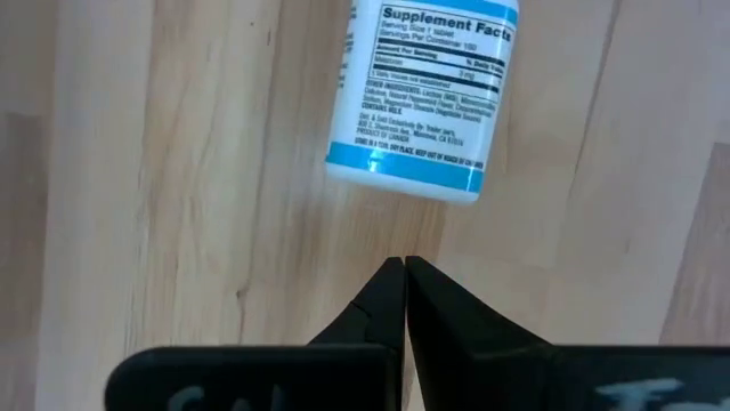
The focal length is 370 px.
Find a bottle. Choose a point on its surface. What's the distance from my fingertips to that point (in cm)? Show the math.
Where the fingertips would meet: at (402, 274), depth ≈ 11.0 cm
Bottle: at (429, 46), depth ≈ 10.1 cm
Forward = object depth - fingertip depth = 10.1 - 11.0 = -0.9 cm
Right of the fingertips ≈ 0.7 cm
Down from the fingertips ≈ -6.4 cm
Total distance = √(forward² + right² + down²) = √((-0.9)² + 0.7² + (-6.4)²) = 6.5 cm
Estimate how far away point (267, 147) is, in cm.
15.2
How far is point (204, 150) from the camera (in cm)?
15.5
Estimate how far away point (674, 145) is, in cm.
13.2
